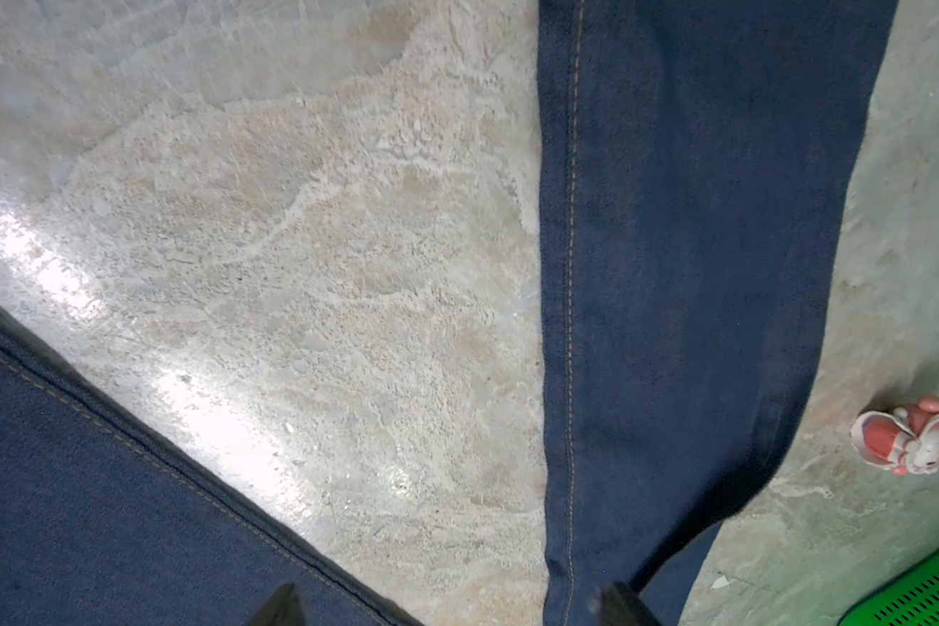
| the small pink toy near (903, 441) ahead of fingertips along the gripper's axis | 19.4 centimeters |
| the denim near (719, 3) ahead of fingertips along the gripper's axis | 15.3 centimeters |
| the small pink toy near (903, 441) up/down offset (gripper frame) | 12.0 centimeters down |
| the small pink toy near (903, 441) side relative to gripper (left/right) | Right |
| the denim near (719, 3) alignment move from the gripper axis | 10.6 centimeters right, 11.1 centimeters up |
